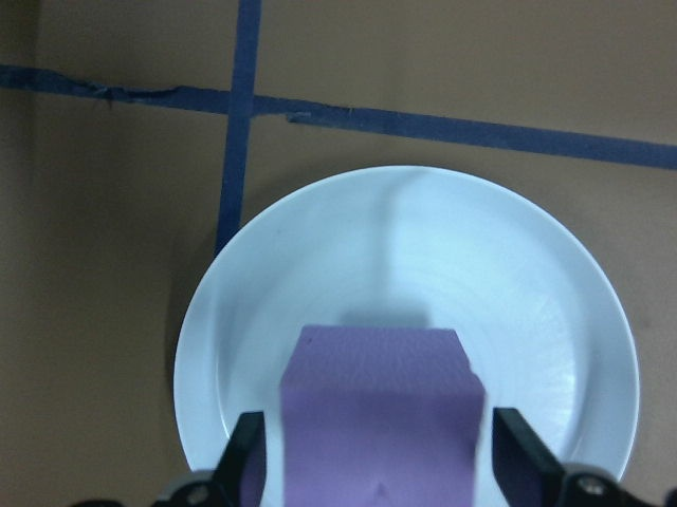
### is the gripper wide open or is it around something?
its fingers are spread apart on either side of the purple block.

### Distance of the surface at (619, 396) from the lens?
Roughly 21.1 cm from the viewpoint.

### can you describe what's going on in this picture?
a purple block is between two dark gripper fingers, right over a pale round plate. the plate sits on a plain brown surface with strips of dark blue tape crossing on it.

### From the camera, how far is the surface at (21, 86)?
The depth is 22.2 cm.

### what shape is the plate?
round

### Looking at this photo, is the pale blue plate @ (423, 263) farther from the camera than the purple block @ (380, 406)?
Yep.

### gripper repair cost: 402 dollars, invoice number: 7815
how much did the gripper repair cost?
the gripper repair cost 402 dollars.

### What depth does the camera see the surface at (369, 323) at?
22.0 cm or so.

